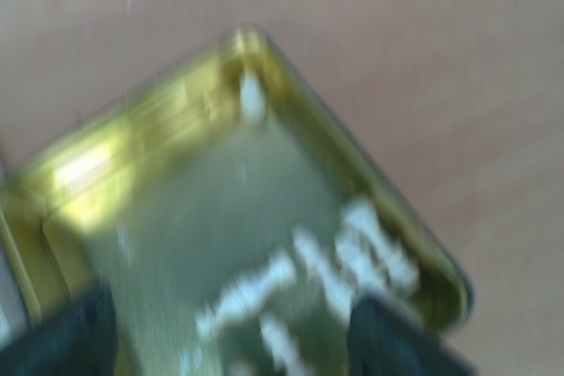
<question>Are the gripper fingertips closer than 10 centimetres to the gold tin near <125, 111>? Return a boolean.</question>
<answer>false</answer>
